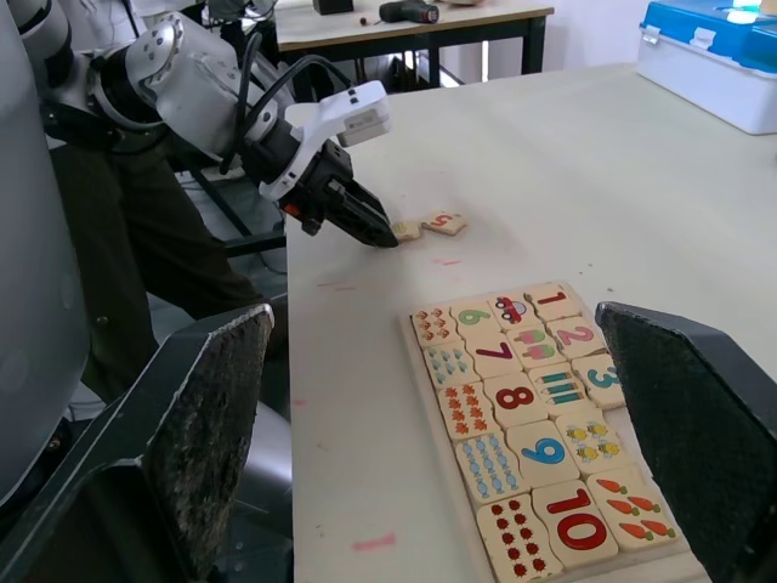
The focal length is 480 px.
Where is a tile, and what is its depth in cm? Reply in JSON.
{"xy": [514, 533], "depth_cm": 21.5}
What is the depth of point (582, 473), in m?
0.23
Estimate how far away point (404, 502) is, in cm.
23.7
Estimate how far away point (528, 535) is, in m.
0.21
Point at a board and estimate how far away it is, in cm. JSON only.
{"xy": [508, 310], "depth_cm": 33.2}
